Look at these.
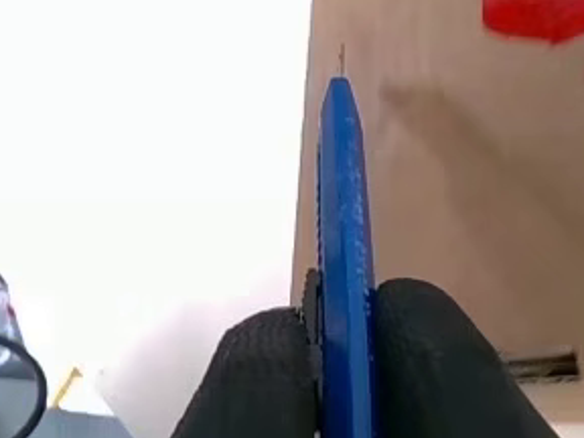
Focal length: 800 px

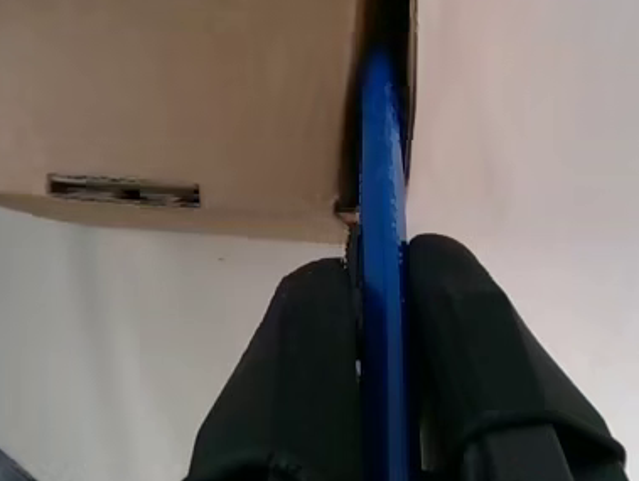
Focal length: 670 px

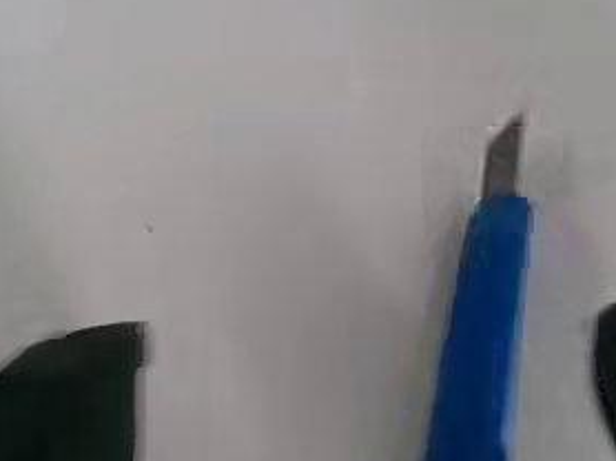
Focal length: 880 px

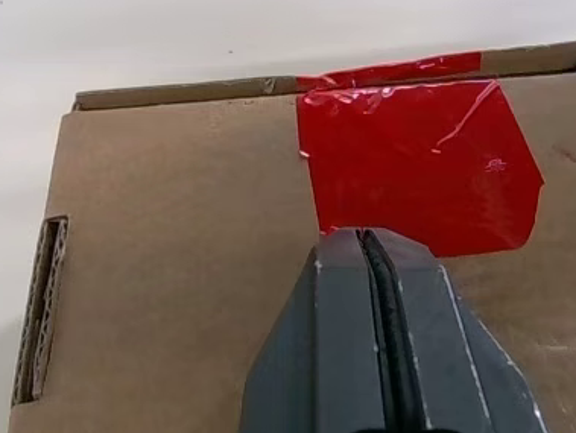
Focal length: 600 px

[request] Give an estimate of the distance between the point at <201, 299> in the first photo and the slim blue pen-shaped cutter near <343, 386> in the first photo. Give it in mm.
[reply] 211 millimeters
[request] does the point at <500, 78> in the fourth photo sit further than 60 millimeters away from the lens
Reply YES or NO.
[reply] YES
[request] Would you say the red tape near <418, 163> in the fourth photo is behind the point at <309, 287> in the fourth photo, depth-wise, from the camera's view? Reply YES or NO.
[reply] YES
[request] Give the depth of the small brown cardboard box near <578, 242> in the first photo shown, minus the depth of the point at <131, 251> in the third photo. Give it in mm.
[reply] -45 millimeters
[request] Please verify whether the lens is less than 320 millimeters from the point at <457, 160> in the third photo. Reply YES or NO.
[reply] YES
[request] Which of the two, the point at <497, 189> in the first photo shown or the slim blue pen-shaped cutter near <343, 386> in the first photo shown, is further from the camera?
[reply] the point at <497, 189> in the first photo shown
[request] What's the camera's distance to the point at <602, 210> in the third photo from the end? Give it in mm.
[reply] 163 millimeters
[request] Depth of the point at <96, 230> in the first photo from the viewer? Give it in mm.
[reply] 355 millimeters
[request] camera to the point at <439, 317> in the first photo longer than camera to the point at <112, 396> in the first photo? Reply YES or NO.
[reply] NO
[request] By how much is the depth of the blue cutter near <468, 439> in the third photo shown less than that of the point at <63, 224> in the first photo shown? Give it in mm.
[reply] 257 millimeters
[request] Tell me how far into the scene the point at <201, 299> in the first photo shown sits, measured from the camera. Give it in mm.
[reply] 280 millimeters
